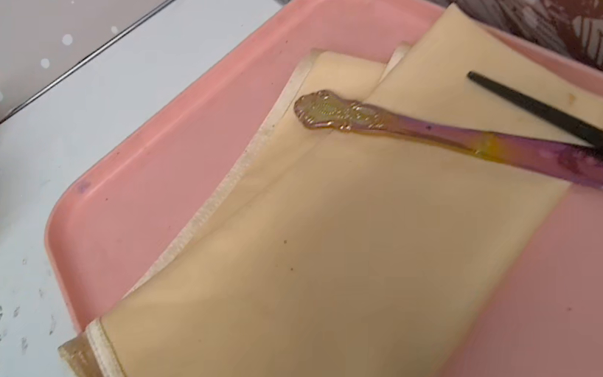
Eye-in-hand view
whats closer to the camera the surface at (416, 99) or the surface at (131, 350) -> surface at (131, 350)
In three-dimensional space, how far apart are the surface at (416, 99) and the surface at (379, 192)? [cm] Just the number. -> 5.7
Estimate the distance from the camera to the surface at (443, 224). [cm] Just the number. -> 22.9
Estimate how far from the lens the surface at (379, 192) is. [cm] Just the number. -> 25.1
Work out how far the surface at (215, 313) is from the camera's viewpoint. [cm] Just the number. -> 23.7
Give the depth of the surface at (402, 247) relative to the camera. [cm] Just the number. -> 22.9
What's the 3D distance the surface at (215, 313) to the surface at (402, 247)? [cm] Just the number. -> 9.2
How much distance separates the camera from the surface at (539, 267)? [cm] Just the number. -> 21.4
